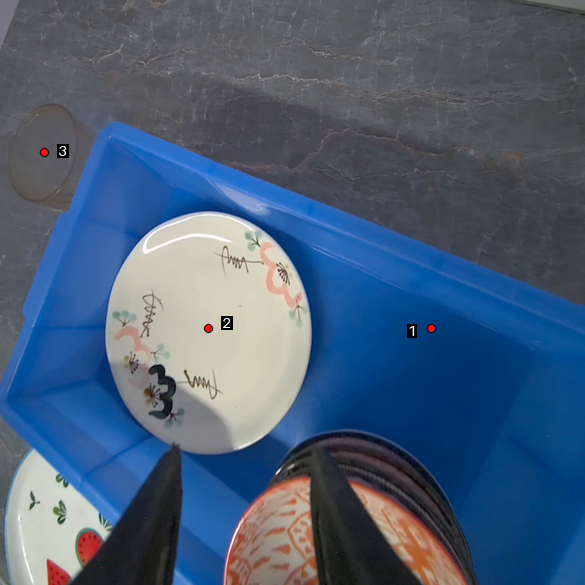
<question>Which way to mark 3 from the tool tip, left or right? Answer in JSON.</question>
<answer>{"result": "left"}</answer>
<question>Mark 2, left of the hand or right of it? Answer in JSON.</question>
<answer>{"result": "left"}</answer>
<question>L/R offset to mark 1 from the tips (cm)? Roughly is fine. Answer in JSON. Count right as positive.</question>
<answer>{"right_cm": 15}</answer>
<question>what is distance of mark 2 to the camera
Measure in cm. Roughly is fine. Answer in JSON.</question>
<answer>{"result_cm": 30}</answer>
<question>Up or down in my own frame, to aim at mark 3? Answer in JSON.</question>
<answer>{"result": "up"}</answer>
